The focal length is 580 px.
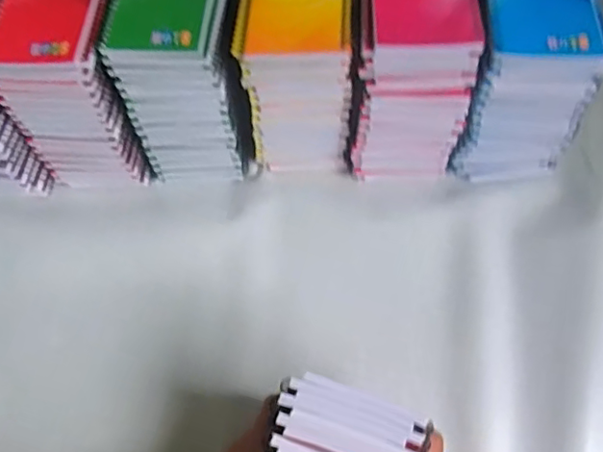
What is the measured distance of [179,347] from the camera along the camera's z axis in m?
0.504

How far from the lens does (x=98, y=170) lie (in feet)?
1.904

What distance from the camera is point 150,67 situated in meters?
0.474

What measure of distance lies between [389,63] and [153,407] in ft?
1.123

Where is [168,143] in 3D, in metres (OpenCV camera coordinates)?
(-0.127, -0.077, 0.553)

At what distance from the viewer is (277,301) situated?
1.706 feet

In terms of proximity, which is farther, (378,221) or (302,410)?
(378,221)

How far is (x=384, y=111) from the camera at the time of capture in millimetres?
510

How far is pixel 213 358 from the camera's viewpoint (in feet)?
1.639

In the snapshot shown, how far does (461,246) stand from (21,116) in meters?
0.411

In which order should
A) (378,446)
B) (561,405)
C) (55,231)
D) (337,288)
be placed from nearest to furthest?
(378,446) < (561,405) < (337,288) < (55,231)

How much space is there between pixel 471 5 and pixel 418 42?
0.174 feet

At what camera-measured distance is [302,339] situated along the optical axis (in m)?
0.507

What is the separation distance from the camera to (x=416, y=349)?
497mm

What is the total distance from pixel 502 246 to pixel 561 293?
2.50 inches

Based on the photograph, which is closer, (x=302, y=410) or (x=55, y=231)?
(x=302, y=410)

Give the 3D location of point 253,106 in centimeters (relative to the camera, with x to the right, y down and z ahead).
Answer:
(-4.3, -10.5, 52.0)

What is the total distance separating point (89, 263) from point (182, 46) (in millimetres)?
230

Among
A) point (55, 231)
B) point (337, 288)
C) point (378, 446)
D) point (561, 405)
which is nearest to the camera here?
point (378, 446)

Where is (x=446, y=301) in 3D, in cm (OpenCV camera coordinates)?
(12.7, 6.7, 51.1)

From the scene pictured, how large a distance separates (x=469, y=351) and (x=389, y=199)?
0.543 ft

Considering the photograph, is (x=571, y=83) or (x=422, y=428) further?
(x=571, y=83)

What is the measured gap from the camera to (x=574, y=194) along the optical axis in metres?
0.575
